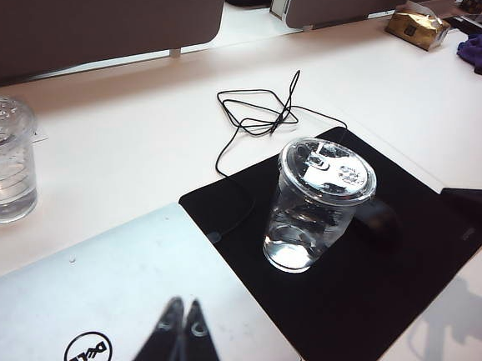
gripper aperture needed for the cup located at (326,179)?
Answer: It's about 7.9cm across.
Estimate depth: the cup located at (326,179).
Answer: Looks like 35.6cm.
